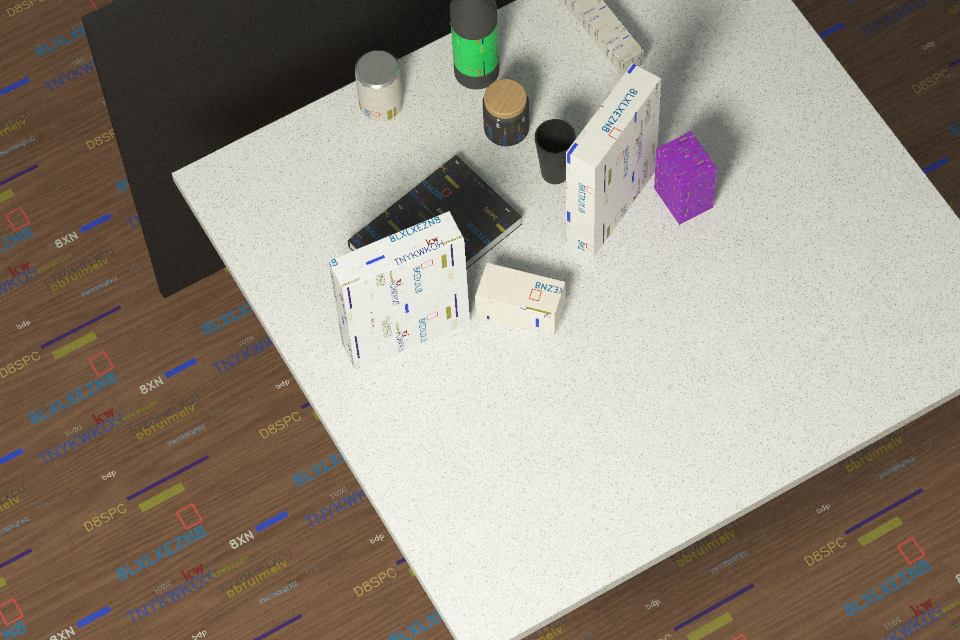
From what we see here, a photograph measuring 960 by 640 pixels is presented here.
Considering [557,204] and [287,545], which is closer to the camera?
[557,204]

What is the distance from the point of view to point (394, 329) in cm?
425.0

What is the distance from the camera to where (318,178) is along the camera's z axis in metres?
4.475

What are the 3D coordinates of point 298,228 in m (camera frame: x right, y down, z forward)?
(-0.295, -0.149, 4.433)

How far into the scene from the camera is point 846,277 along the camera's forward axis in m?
4.362

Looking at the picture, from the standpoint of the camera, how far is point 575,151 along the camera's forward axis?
4.155m

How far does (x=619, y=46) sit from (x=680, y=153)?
0.942ft

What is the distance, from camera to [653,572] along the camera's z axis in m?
5.061

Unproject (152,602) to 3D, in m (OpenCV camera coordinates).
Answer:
(-0.608, 0.525, 5.063)

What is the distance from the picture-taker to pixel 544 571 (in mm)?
4146

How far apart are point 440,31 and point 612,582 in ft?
4.488

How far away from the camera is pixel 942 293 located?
4.344 meters

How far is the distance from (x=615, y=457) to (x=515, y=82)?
2.133ft

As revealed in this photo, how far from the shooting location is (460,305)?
4.280 metres

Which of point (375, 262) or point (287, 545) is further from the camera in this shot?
point (287, 545)

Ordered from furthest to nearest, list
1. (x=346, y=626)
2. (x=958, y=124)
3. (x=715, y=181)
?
1. (x=958, y=124)
2. (x=346, y=626)
3. (x=715, y=181)

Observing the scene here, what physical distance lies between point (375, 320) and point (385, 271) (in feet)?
0.462
